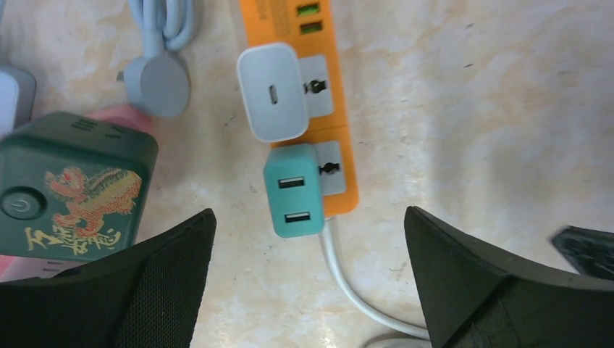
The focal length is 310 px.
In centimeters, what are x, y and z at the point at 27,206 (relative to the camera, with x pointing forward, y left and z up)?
(12.8, 11.8, -1.3)

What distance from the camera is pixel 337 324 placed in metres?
0.260

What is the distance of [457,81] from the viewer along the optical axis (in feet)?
0.692

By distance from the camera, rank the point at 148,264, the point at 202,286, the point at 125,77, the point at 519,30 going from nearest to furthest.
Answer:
the point at 148,264 < the point at 202,286 < the point at 125,77 < the point at 519,30

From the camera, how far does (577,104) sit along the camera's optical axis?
0.216 meters

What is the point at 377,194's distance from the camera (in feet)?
0.757

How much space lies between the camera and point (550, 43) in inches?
8.09

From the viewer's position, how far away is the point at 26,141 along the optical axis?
0.408 ft

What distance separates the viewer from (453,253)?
9.9 centimetres

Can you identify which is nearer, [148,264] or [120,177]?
[148,264]

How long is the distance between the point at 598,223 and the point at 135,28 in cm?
36.2

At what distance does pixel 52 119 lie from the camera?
149 millimetres

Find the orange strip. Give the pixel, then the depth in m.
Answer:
(347, 130), 0.188 m

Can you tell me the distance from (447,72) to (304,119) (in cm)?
12.3

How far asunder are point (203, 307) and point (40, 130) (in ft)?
0.582

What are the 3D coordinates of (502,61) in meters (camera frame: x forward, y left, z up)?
(0.208, -0.128, 0.076)

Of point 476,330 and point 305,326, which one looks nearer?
point 476,330

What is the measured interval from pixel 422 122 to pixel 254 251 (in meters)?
0.156
